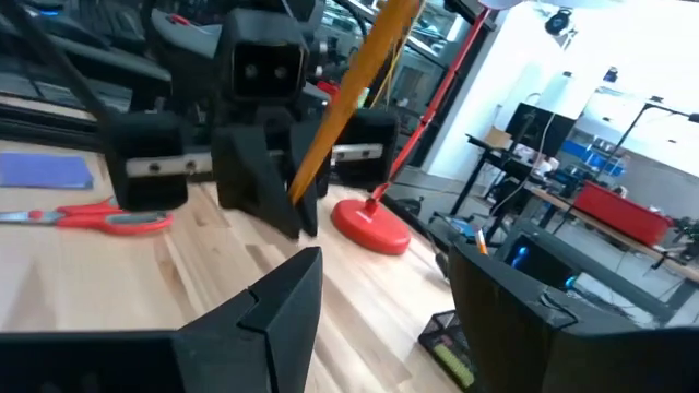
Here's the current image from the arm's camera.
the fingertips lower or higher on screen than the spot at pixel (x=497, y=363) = higher
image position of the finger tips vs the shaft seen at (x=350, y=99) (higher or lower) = lower
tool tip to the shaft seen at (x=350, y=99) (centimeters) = 5.0
